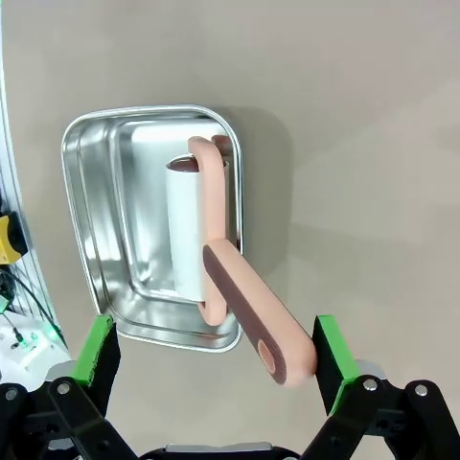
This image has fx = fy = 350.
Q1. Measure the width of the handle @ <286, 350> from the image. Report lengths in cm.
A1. Approximately 2.1 cm.

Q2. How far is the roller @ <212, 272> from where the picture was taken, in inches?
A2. Around 8.0 in.

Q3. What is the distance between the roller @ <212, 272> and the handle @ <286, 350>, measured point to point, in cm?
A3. About 8.2 cm apart.

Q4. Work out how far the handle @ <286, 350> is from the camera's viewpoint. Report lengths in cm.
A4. Approximately 12.9 cm.

